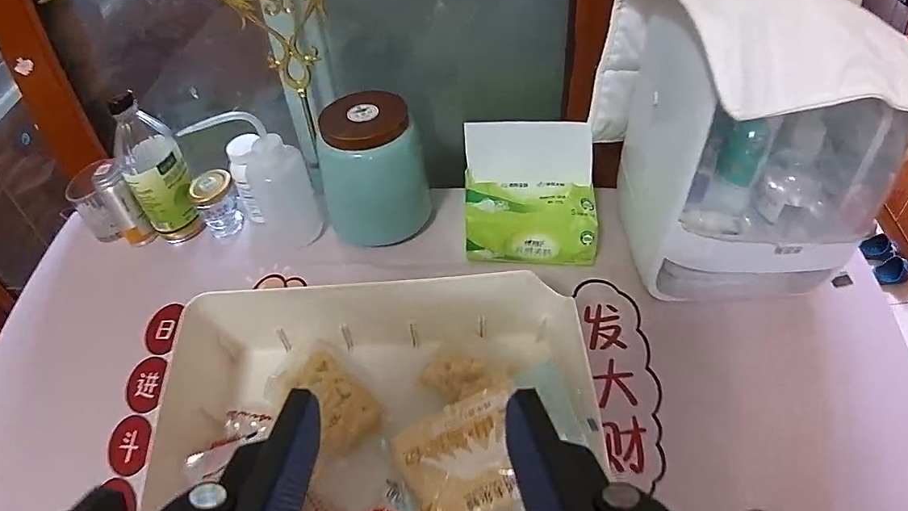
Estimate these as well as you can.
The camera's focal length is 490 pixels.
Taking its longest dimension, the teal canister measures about 6 inches.
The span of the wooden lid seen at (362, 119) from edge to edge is 3 inches.
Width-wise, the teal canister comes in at 4 inches.
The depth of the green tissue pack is 18 inches.
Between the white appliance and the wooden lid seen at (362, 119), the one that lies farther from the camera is the wooden lid.
